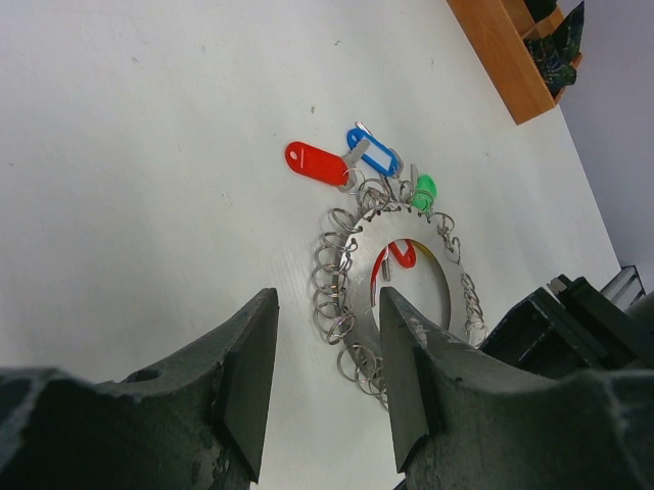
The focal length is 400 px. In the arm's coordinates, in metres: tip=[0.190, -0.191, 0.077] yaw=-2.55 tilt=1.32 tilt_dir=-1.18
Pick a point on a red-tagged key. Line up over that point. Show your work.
Red-tagged key: at (308, 160)
Going straight down, the gripper lands at: (239, 323)
Error right in the image ≈ 0.037 m
Error up in the image ≈ 0.109 m
Image right, in the arm's axes = (cos(yaw), sin(yaw)) = (cos(-2.55), sin(-2.55)) = (-0.830, -0.558)
Image up, in the arm's axes = (-sin(yaw), cos(yaw)) = (0.558, -0.830)
Move = error right * image right + error up * image up = 0.037 * (-0.830, -0.558) + 0.109 * (0.558, -0.830) = (0.030, -0.111) m
Target = tip + move = (0.190, -0.191) + (0.030, -0.111) = (0.220, -0.302) m
Length of the move = sqrt(0.030^2 + (-0.111)^2) = 0.115 m
Lined up to begin with (within 0.02 m)? 0.115 >= 0.02, so no
